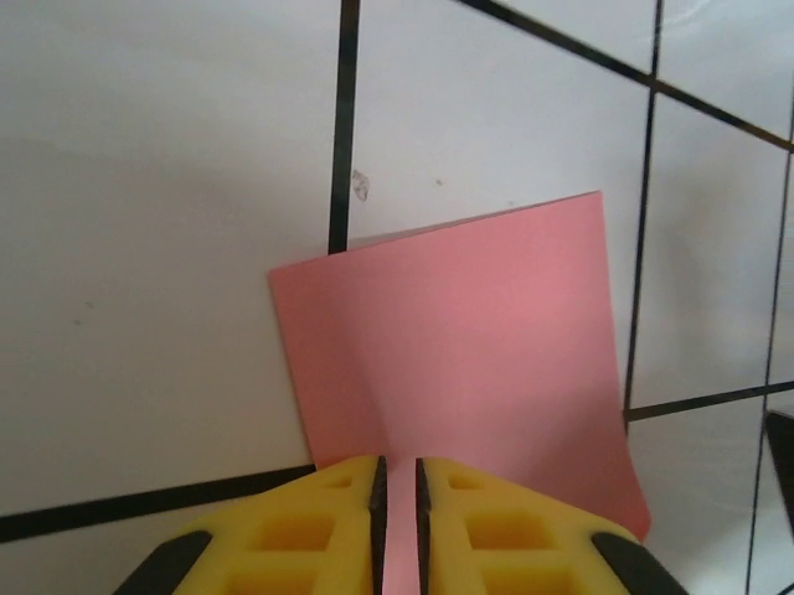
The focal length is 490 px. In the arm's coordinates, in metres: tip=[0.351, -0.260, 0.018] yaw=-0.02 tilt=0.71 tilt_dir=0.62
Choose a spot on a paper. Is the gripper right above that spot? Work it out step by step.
Paper: pixel (459, 335)
Spot straight below the gripper: (376, 463)
Gap right in the picture ≈ 0.021 m
Gap up in the picture ≈ 0.025 m
Picture right, in the arm's axes = (cos(yaw), sin(yaw)) = (cos(-0.02), sin(-0.02)) = (1.000, -0.020)
Picture up, in the arm's axes = (-sin(yaw), cos(yaw)) = (0.020, 1.000)
Move = gap right × picture right + gap up × picture up = 0.021 × (1.000, -0.020) + 0.025 × (0.020, 1.000) = (0.022, 0.025) m
New position = tip + move = (0.351, -0.260) + (0.022, 0.025) = (0.373, -0.235) m
Distance to move = √(0.022² + 0.025²) = 0.033 m
Lined up (within 0.02 m)? 0.033 ≥ 0.02, so no
